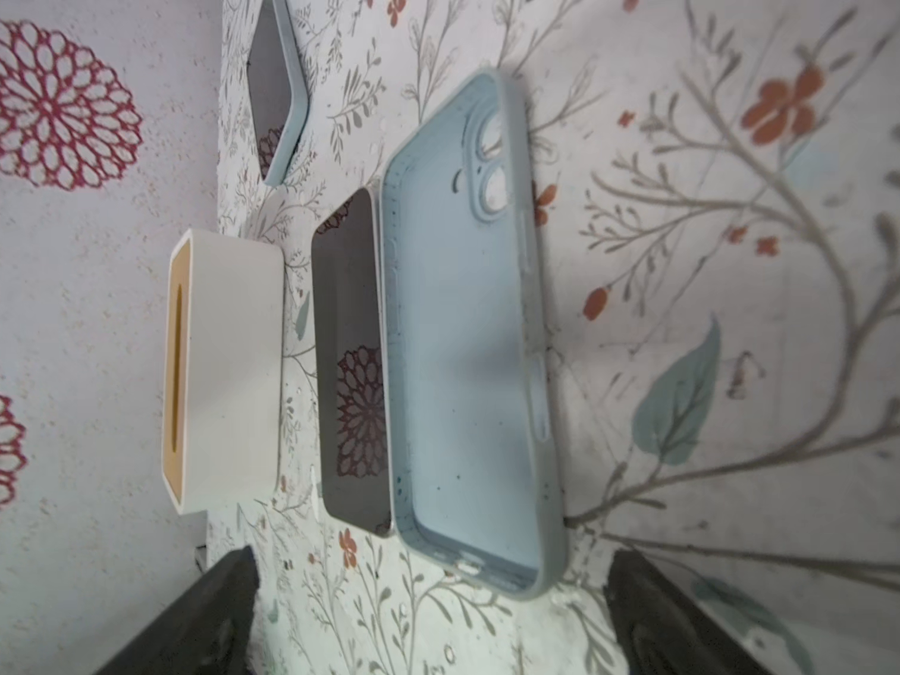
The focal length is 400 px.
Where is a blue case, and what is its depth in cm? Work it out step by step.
Location: (476, 494)
Endpoints: (440, 108), (485, 585)
Size in the image = sqrt((485 - 440)^2 + (585 - 108)^2) = 479 px
Real size ≈ 15.8 cm
Depth = focal length * real size / size in the image = 400 * 15.8 / 479 = 13.2 cm
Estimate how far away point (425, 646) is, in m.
0.16
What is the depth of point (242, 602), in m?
0.09
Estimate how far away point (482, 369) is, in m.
0.14
